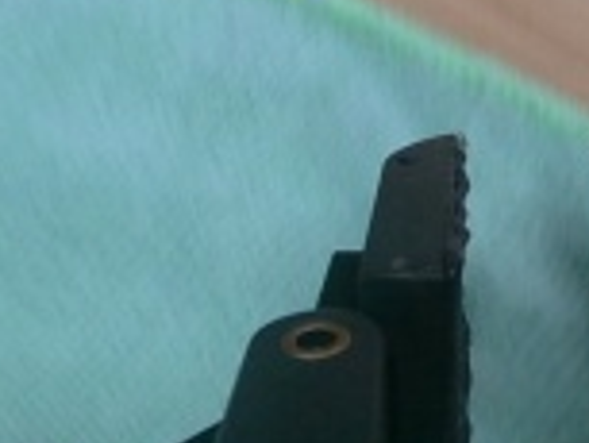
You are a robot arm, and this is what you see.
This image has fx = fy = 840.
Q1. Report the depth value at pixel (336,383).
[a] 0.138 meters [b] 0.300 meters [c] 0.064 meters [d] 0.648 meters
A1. c

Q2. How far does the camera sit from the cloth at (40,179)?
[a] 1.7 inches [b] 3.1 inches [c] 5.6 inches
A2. c

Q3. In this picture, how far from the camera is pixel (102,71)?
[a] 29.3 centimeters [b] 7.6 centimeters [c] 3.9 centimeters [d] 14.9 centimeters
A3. d

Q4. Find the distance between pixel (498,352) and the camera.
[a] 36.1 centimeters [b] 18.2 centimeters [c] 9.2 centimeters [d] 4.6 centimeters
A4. c

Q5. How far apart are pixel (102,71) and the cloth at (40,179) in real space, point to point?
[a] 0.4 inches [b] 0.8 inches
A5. b

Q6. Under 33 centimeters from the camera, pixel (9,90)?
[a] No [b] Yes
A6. b

